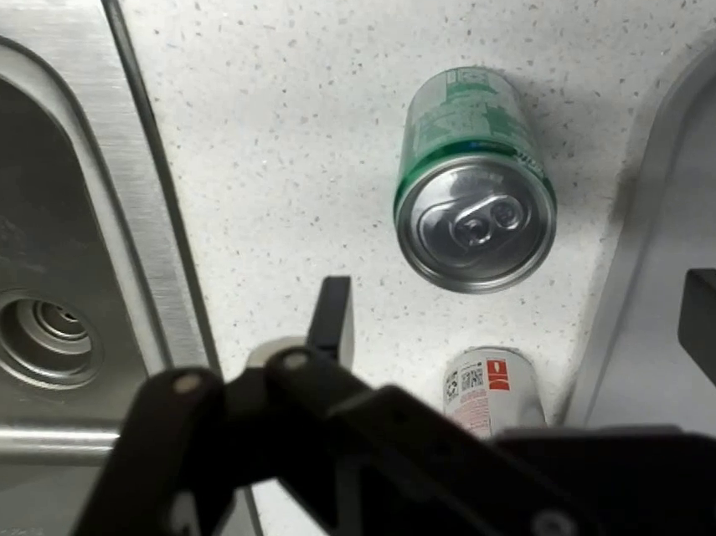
- If the two objects were actually the same size, which would look bigger in the image, the silver can near (491, 403) or the green can near (473, 200)? Answer in JSON.
- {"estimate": "the green can"}
- To blur out the silver can near (491, 403) for privacy, which half of the image should I blur, left or right? Answer in JSON.
- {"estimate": "right"}
- Treating the picture as a map oriented with south at the top, which is further south: the green can near (473, 200) or the silver can near (491, 403)? Answer in JSON.
- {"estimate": "the green can"}
